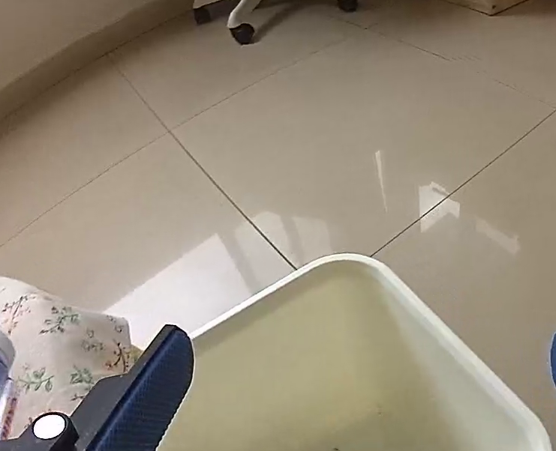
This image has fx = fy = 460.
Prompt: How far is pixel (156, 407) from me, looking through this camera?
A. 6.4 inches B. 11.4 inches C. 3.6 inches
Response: C. 3.6 inches

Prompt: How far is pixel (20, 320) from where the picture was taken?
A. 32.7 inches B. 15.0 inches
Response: B. 15.0 inches

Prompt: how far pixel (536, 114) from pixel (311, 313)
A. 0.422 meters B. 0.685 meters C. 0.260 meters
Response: B. 0.685 meters

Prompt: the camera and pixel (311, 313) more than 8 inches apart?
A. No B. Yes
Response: B. Yes

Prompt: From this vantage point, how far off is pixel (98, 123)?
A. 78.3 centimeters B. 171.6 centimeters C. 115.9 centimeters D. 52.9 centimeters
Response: C. 115.9 centimeters

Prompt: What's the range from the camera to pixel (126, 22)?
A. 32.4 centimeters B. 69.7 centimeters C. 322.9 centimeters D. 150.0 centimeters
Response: D. 150.0 centimeters

